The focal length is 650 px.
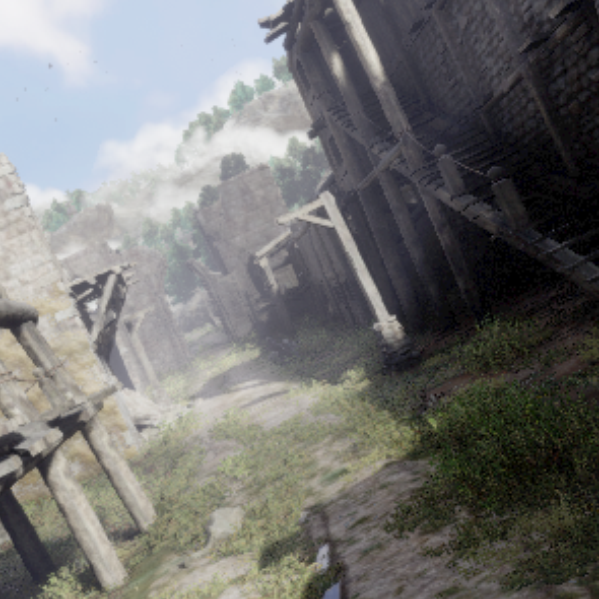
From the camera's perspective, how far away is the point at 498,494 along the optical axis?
614cm

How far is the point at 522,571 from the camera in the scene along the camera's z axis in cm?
439

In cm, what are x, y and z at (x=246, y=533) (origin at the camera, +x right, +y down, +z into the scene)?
(-69, 288, 790)

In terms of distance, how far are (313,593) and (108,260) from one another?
42.2 metres

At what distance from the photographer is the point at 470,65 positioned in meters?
16.8

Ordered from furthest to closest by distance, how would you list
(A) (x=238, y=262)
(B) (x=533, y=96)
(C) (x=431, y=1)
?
(A) (x=238, y=262)
(C) (x=431, y=1)
(B) (x=533, y=96)

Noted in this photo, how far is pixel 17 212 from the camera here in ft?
69.9

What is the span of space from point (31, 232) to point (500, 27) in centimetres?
1540

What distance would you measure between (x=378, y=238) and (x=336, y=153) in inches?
146

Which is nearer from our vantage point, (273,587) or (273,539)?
(273,587)

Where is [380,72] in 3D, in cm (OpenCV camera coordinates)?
(194, -573, 1683)

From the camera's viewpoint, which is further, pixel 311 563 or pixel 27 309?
pixel 27 309

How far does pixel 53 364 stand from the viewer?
11.8 meters

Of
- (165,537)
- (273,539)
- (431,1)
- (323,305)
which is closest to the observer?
(273,539)

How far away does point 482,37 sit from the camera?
52.1 feet

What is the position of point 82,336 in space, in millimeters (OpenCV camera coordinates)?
(-7405, 1248, 21219)

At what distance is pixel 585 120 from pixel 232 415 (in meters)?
11.5

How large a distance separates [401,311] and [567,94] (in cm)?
1107

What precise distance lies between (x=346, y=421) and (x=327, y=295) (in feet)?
67.6

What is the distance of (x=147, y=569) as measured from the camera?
8.99 m

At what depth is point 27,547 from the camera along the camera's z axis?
11951 millimetres

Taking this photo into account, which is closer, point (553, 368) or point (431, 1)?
point (553, 368)

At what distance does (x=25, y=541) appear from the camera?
12.0 metres
